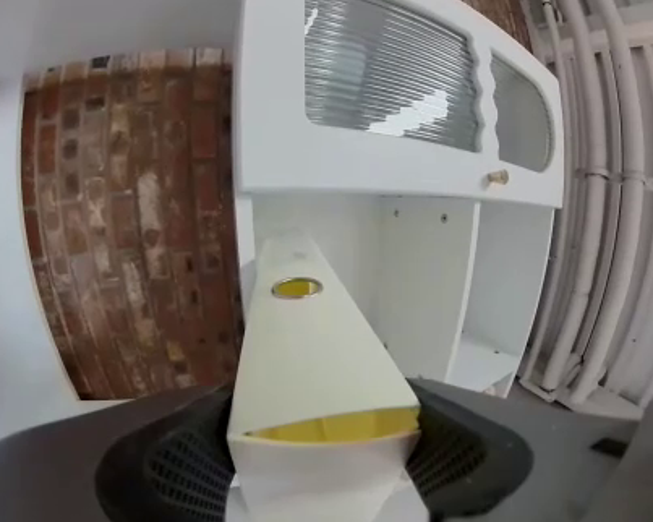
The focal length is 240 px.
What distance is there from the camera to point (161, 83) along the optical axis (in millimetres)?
371

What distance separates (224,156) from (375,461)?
53.4cm

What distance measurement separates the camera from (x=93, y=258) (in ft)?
1.31

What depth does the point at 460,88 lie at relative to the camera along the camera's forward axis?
0.26 metres

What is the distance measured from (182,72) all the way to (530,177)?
0.70 meters

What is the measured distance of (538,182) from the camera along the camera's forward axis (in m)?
0.36

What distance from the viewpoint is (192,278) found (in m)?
0.49

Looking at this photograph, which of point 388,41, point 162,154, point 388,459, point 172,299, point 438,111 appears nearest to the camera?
point 388,459

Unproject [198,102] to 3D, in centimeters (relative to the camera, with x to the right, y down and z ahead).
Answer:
(-26.0, -32.3, 41.1)

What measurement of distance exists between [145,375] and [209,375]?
0.17 m

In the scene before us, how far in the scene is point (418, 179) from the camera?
25.3cm

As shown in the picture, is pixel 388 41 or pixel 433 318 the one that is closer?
pixel 388 41

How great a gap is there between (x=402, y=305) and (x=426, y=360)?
0.404 ft

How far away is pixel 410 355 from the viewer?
493 mm

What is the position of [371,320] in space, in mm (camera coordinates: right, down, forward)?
(114, 149, 604)

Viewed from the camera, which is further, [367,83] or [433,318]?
[433,318]

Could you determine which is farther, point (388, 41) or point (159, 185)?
point (159, 185)

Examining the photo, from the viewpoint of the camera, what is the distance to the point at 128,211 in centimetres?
41.2

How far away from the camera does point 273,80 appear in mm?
179

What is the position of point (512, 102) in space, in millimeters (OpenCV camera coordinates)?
(314, -262, 310)

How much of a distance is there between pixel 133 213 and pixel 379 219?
1.732 feet

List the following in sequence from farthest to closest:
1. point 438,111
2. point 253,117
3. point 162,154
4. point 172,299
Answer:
point 172,299, point 162,154, point 438,111, point 253,117

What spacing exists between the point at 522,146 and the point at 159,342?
0.84 m
